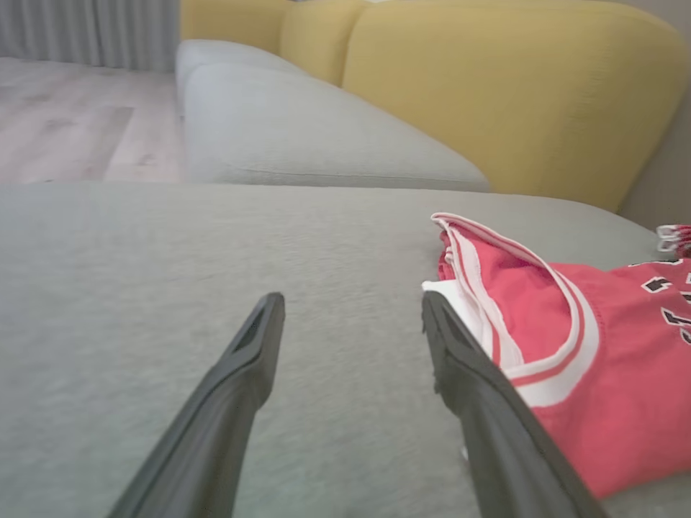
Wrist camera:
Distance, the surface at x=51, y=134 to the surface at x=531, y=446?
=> Roughly 73.2 inches.
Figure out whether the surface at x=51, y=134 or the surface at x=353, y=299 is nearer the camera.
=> The surface at x=353, y=299.
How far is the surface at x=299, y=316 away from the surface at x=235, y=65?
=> Roughly 50.8 inches.
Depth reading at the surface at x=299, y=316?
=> Roughly 7.5 inches.
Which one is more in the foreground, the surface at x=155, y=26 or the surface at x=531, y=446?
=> The surface at x=531, y=446.
